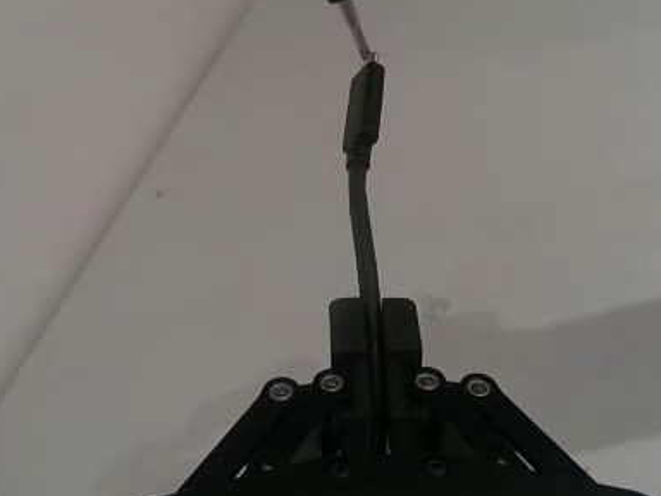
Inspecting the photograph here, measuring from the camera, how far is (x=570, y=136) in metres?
0.44

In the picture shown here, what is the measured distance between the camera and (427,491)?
0.11 metres

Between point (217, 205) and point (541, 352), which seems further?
point (217, 205)

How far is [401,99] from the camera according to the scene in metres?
0.54

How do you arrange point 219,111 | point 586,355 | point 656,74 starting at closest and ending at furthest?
point 586,355 → point 656,74 → point 219,111

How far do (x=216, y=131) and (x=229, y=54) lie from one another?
145 mm

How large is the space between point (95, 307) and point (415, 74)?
311 mm

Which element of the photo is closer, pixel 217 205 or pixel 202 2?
pixel 217 205

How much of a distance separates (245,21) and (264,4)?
0.121 feet

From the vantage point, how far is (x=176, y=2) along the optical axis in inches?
27.09

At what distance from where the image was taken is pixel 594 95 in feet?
1.51

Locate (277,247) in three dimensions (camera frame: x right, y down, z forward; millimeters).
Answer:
(-36, -1, 469)

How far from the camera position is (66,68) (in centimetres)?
56.9

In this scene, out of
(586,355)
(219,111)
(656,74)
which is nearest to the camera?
(586,355)

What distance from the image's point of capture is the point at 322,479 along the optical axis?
114mm

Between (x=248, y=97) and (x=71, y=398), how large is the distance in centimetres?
31.5

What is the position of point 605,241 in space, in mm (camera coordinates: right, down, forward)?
(152, -3, 371)

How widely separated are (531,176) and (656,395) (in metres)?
0.17

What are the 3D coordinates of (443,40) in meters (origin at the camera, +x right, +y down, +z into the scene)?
(0.098, -0.180, 0.581)

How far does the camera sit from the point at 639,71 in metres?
0.46

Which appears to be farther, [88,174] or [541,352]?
[88,174]

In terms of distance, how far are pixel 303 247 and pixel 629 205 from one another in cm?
20.5

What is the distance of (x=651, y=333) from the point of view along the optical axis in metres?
0.32
